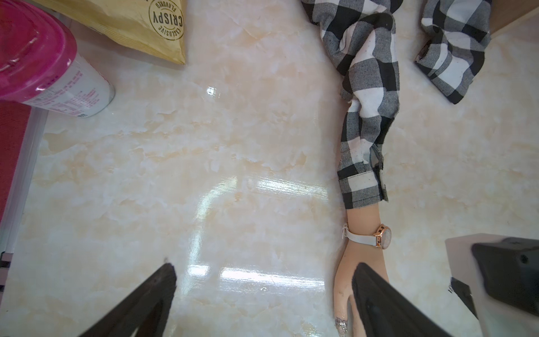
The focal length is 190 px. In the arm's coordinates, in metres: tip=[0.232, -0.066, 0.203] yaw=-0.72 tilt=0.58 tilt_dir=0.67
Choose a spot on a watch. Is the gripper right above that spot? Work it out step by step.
Watch: pixel (379, 240)
Spot straight below the gripper: (252, 215)
Error right in the image ≈ 0.167 m
Error up in the image ≈ -0.027 m
Image right, in the arm's axes = (cos(yaw), sin(yaw)) = (cos(-0.72), sin(-0.72)) = (0.752, -0.659)
Image up, in the arm's axes = (-sin(yaw), cos(yaw)) = (0.659, 0.752)
Move = error right * image right + error up * image up = 0.167 * (0.752, -0.659) + (-0.027) * (0.659, 0.752) = (0.108, -0.130) m
New position = tip + move = (0.232, -0.066) + (0.108, -0.130) = (0.340, -0.196) m
Distance to move = sqrt(0.108^2 + (-0.130)^2) = 0.169 m
Lined up (within 0.02 m)? 0.169 >= 0.02, so no
